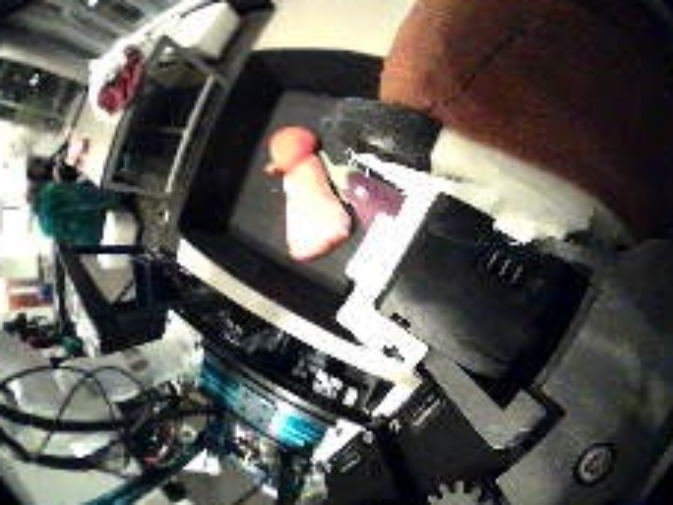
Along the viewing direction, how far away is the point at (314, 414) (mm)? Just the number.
387
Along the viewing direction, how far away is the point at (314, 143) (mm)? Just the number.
373
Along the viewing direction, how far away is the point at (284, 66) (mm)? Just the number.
327
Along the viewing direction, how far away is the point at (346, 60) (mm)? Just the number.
266
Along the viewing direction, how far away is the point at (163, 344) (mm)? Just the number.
410
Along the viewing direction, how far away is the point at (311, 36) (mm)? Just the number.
398
